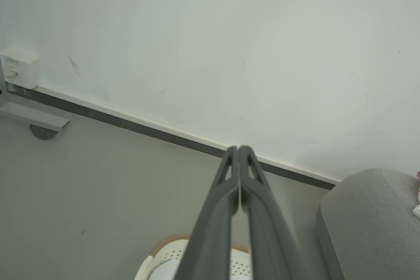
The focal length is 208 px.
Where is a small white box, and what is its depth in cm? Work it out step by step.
Pixel: (20, 67)
Edge pixels: (19, 48), (23, 86)
Size in pixels = sqrt((23 - 19)^2 + (86 - 48)^2) = 38 px
Actual size ≈ 11.0 cm
Depth = focal length * actual size / size in pixels = 208 * 11.0 / 38 = 60.2 cm
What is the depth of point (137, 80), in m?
0.65
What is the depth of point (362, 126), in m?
0.76
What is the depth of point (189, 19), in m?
0.55
